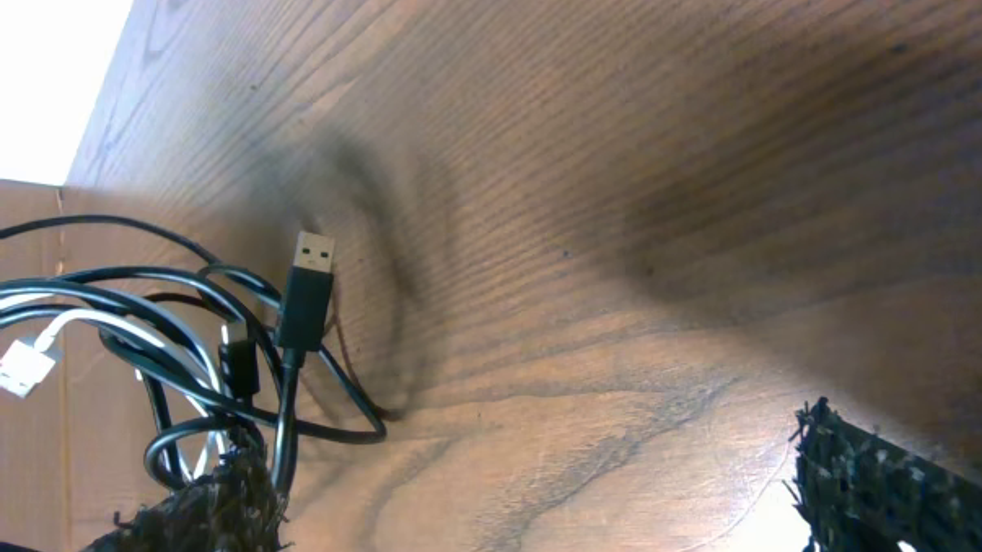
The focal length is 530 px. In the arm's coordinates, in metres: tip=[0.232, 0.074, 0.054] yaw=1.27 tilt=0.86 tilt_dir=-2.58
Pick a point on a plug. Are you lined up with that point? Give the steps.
Plug: pixel (26, 363)
Spot straight below the gripper: (682, 431)
Gap right in the picture ≈ -0.183 m
Gap up in the picture ≈ 0.015 m
Picture right, in the arm's axes = (cos(yaw), sin(yaw)) = (cos(1.27), sin(1.27)) = (0.296, 0.955)
Picture up, in the arm's axes = (-sin(yaw), cos(yaw)) = (-0.955, 0.296)
Move = gap right × picture right + gap up × picture up = -0.183 × (0.296, 0.955) + 0.015 × (-0.955, 0.296) = (-0.068, -0.170) m
Target = tip + move = (0.232, 0.074) + (-0.068, -0.170) = (0.164, -0.096) m
Length of the move = √((-0.068)² + (-0.170)²) = 0.183 m
Lined up (within 0.02 m)? 0.183 ≥ 0.02, so no
